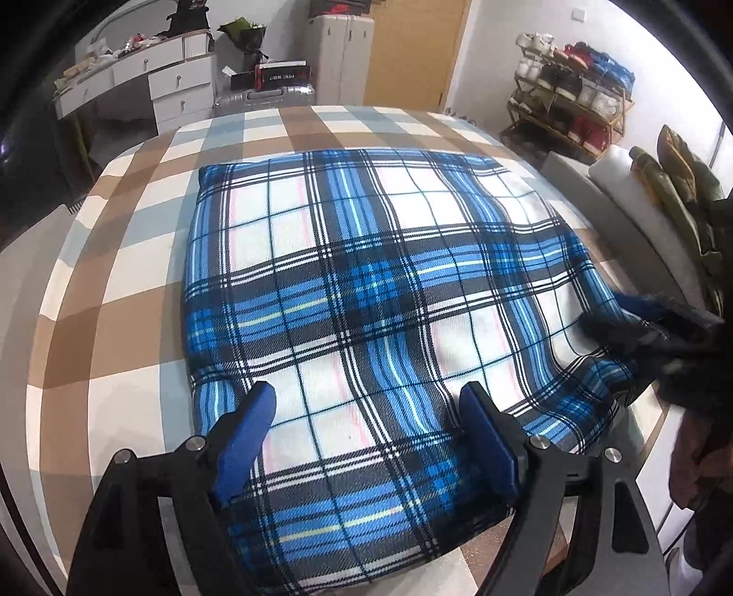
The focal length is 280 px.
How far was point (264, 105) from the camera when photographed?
2.949 feet

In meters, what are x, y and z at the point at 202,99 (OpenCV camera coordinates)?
(-0.774, -1.009, 0.876)

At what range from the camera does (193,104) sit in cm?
87.4

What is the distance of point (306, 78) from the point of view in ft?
2.894

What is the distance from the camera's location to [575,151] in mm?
905

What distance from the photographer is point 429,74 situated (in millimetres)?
1472

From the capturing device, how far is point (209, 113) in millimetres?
946

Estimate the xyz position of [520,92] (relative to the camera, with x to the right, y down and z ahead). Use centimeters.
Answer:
(79.9, -115.1, 96.8)

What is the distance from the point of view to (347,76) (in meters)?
1.046

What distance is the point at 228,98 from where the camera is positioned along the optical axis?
83.4 cm

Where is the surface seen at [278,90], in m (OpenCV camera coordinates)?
(-0.367, -0.933, 0.870)

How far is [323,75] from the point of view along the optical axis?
39.65 inches
